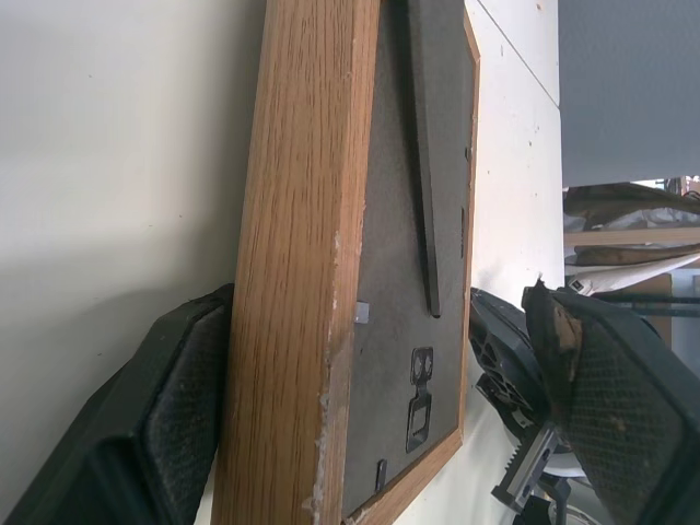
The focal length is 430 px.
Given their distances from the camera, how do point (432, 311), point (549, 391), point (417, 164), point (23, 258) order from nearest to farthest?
1. point (23, 258)
2. point (549, 391)
3. point (417, 164)
4. point (432, 311)

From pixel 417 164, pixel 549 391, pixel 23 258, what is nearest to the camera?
pixel 23 258

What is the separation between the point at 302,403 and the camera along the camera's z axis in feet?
0.236

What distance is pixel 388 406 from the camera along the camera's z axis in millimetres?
110

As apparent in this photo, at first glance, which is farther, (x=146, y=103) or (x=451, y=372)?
(x=451, y=372)

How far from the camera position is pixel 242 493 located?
75 mm

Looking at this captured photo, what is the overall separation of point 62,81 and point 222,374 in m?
0.058

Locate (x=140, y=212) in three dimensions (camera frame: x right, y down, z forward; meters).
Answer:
(-0.041, -0.011, 0.085)

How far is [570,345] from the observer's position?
0.267 ft

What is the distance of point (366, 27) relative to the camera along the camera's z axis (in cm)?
8.7

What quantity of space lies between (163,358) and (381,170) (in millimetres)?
60

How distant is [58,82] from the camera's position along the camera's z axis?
72mm

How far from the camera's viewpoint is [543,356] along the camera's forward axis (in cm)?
9.3

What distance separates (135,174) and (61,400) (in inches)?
1.71

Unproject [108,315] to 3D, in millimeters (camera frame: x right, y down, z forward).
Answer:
(-45, 9, 81)

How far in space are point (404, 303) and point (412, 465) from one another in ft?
0.173

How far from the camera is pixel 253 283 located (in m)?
0.081

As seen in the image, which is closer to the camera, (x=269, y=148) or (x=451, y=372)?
(x=269, y=148)

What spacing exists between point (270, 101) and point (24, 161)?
0.146 ft

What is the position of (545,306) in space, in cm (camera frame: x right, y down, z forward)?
(4.2, 0.9, 9.2)

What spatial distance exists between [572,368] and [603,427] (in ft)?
0.039

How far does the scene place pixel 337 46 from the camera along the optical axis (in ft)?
0.271

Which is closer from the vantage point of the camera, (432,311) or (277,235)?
(277,235)
